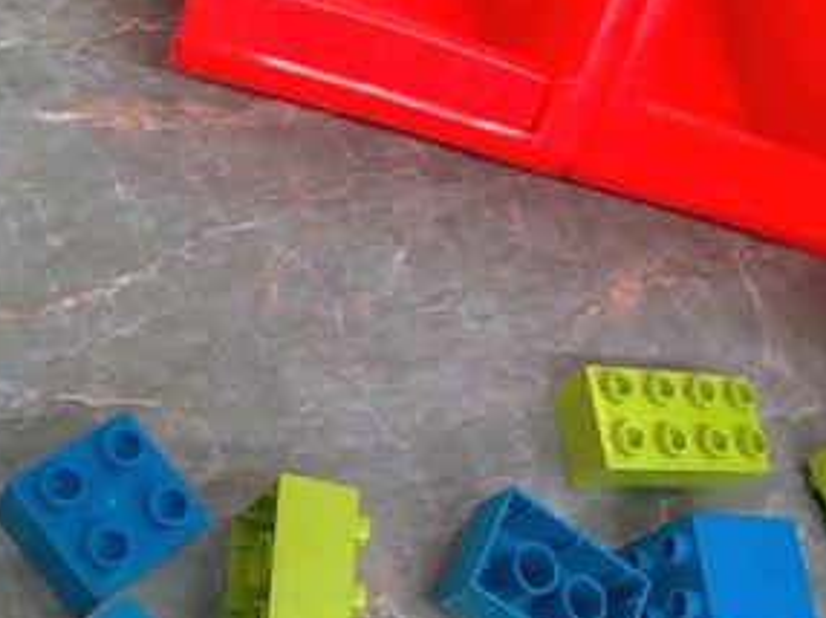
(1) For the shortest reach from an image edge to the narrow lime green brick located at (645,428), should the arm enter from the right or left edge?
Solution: right
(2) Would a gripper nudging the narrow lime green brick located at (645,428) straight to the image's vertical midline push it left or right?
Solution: left
